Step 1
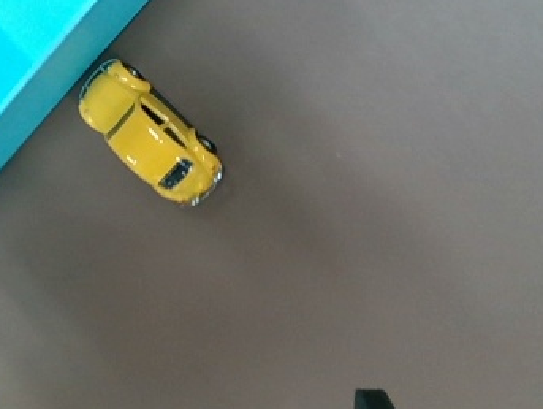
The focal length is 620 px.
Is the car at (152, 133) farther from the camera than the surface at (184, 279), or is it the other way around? the surface at (184, 279)
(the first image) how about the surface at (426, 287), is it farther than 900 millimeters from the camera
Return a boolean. false
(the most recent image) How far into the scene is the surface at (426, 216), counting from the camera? 413 millimeters
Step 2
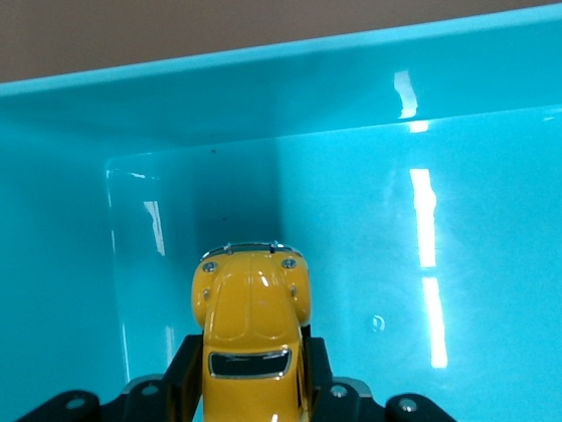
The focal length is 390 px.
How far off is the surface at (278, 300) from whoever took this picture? 149 millimeters
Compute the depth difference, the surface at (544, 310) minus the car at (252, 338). 65 millimeters
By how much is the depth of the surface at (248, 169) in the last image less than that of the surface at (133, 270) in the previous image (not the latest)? 237 millimeters
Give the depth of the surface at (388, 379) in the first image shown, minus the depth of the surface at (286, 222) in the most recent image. 230 millimeters
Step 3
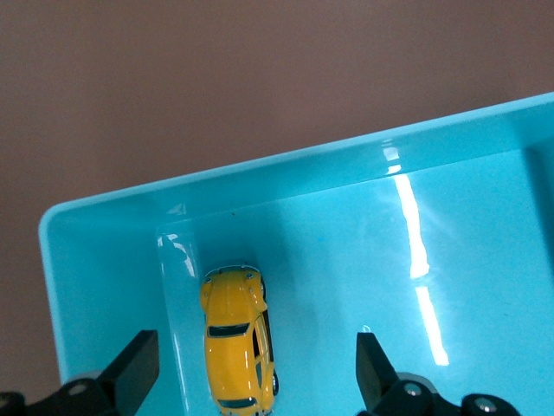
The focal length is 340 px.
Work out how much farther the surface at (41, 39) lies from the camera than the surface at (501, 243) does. 49 millimeters
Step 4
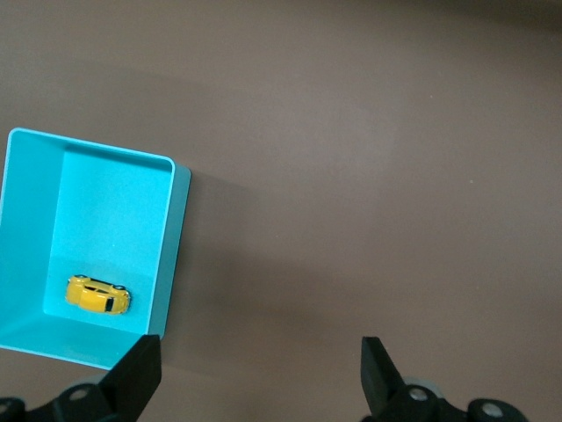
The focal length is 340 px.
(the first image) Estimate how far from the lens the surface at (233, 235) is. 437 millimeters
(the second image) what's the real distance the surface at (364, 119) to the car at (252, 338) 118 millimeters
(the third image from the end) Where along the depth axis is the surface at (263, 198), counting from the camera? 218 millimeters
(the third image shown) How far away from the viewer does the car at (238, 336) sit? 213 millimeters
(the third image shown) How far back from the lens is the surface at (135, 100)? 268 millimeters
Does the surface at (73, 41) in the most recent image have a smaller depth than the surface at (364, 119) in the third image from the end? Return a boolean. false
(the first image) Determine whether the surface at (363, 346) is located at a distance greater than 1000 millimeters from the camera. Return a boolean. false
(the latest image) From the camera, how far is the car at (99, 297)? 555 millimeters
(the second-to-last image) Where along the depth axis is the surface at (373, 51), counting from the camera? 247 millimeters
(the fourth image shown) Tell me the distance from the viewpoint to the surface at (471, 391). 574 millimeters
